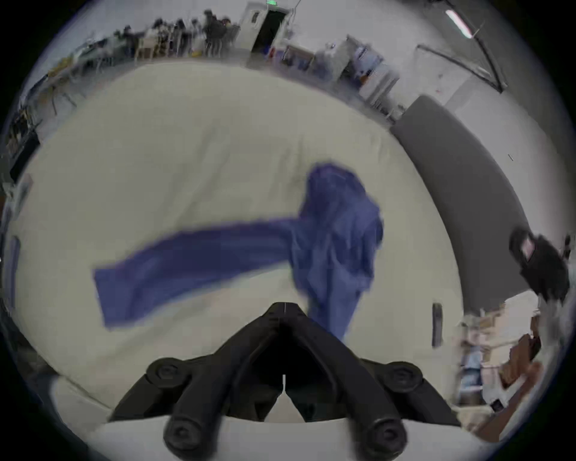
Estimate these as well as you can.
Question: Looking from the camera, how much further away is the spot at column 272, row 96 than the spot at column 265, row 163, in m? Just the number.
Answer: 0.197

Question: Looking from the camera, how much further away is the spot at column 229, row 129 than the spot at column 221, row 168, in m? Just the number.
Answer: 0.059

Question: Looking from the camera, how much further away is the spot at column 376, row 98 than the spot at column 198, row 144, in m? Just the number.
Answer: 4.014

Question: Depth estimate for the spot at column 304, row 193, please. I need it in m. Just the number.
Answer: 0.338

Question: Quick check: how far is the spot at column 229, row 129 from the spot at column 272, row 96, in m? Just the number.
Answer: 0.346

